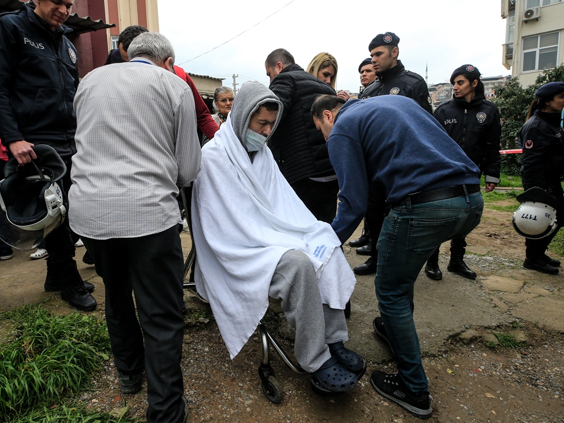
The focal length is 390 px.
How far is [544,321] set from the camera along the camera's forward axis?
9.83 feet

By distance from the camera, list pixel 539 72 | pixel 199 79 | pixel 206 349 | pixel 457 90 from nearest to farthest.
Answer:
pixel 206 349, pixel 457 90, pixel 539 72, pixel 199 79

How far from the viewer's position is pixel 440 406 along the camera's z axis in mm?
2095

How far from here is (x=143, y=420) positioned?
1.88 metres

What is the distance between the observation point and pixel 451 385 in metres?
2.26

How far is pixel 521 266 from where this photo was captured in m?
4.16

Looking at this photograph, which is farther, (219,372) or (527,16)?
(527,16)

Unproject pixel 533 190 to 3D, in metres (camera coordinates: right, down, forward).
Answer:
(2.40, -0.20, 3.72)

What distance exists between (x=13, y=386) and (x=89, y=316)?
0.70 meters

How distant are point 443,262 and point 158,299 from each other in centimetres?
341

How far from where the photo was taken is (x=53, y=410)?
1.87 metres

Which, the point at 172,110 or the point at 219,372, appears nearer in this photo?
the point at 172,110

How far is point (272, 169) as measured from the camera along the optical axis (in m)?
2.49

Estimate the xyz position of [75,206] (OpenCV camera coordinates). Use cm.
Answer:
(-86, -2, 165)

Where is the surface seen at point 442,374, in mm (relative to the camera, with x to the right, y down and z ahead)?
(957, 970, 2359)

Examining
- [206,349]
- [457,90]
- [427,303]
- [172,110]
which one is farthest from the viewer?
[457,90]

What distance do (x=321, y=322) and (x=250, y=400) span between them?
1.96ft

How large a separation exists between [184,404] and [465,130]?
11.3 feet

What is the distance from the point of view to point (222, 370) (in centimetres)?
228

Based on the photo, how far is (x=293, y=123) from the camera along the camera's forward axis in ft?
9.61

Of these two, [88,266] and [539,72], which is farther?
[539,72]

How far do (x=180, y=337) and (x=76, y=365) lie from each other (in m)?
0.79

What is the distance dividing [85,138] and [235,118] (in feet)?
2.88
